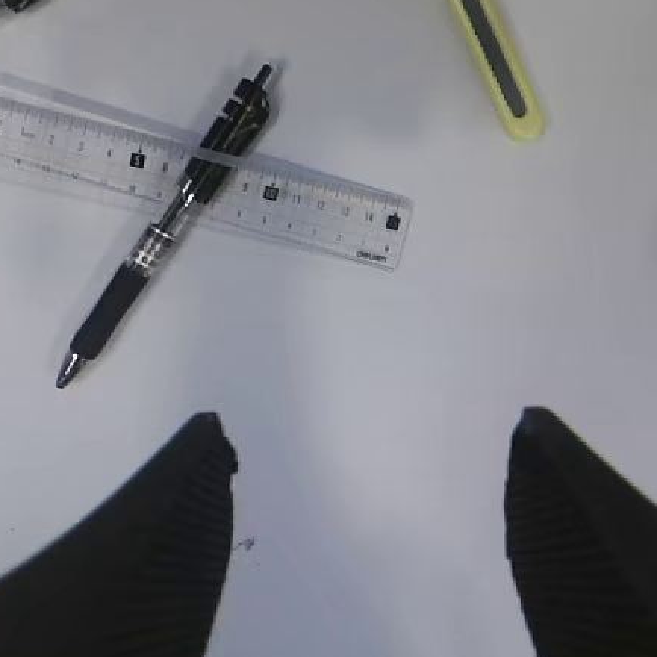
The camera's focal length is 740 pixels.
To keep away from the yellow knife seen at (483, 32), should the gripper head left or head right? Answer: left
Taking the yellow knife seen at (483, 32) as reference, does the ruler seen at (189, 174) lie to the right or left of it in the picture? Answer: left
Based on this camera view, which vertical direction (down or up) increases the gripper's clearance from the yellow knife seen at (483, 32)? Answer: down
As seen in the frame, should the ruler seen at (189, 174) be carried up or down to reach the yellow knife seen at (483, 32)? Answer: up
